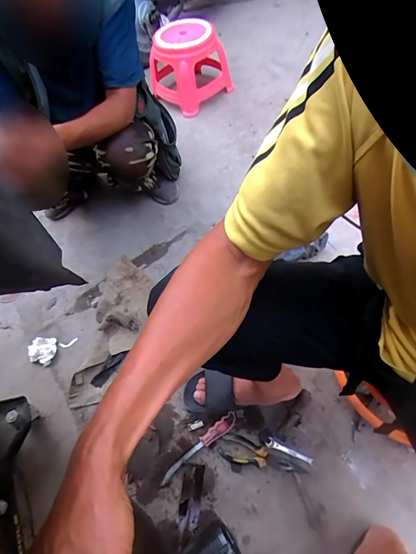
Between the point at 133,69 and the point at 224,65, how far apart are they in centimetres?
74.8

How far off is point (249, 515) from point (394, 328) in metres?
0.515

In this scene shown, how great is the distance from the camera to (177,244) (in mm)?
1102

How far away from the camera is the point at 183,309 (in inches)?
12.71

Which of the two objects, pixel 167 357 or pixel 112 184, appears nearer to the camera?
pixel 167 357

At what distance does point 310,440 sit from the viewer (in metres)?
0.750

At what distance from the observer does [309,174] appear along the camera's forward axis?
28.6cm

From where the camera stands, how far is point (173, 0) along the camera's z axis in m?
1.793

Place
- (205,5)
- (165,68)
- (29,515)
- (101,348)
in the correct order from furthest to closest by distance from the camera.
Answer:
(205,5)
(165,68)
(101,348)
(29,515)

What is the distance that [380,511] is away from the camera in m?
0.677

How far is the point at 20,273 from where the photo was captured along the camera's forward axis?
46.6 centimetres

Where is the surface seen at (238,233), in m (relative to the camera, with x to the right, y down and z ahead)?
(0.032, -0.046, 0.342)

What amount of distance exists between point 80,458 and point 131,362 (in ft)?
0.271

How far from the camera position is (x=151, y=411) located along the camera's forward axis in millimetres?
295

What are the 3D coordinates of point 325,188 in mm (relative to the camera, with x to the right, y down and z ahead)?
(106, -79, 294)

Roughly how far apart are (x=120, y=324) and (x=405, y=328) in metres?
0.685

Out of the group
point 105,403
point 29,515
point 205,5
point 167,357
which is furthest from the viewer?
point 205,5

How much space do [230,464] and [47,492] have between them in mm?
419

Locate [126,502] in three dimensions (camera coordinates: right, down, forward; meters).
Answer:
(-0.064, 0.176, 0.256)

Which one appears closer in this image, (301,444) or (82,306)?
(301,444)

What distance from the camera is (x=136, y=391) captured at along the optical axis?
28.8 cm

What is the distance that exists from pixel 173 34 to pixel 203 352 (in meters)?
1.565

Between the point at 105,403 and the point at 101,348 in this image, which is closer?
the point at 105,403
